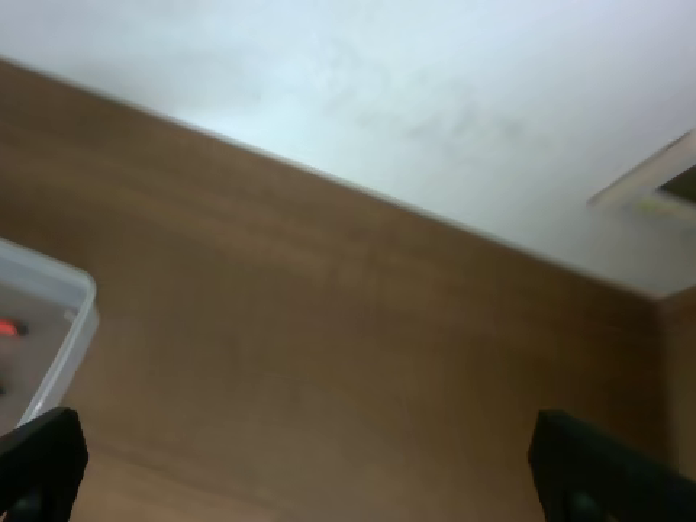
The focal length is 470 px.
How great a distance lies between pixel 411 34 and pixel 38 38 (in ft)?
1.477

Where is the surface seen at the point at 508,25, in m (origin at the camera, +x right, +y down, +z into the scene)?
(0.141, -0.209, 0.430)

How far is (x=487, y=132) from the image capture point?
0.539 m

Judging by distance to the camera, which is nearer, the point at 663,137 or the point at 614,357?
the point at 663,137

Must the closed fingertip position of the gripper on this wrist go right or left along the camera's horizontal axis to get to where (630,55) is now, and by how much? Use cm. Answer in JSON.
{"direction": "right", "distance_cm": 25.6}

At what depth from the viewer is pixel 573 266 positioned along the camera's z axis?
72.3 cm

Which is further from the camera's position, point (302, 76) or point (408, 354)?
point (408, 354)

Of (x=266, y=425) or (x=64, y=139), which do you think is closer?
(x=266, y=425)

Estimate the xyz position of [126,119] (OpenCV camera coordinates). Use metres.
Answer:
(-0.294, -0.188, 0.598)

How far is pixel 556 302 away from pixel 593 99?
1.013 ft

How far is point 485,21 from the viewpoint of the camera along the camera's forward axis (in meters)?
0.431

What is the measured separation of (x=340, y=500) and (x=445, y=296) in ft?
0.938

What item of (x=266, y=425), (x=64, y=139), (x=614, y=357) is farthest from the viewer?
(x=614, y=357)

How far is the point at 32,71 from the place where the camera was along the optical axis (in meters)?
0.583

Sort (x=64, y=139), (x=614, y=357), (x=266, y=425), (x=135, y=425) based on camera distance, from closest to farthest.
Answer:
(x=135, y=425) < (x=266, y=425) < (x=64, y=139) < (x=614, y=357)

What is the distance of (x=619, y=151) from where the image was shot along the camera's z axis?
1.730 ft

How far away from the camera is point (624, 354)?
0.692 meters

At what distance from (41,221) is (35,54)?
228 millimetres

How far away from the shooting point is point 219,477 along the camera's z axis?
1.521 ft

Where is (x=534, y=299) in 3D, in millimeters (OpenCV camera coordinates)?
(258, 54, 682)

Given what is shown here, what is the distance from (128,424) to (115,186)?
284mm

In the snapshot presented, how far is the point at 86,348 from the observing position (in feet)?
1.516

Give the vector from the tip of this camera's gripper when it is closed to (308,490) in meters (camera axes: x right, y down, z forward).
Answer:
(-0.033, 0.204, 0.392)

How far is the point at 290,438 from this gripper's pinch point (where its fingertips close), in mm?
439

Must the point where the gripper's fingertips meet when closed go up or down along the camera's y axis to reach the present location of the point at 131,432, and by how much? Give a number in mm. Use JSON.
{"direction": "down", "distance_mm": 139}

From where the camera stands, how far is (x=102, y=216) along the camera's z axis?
53.4 cm

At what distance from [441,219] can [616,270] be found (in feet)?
0.865
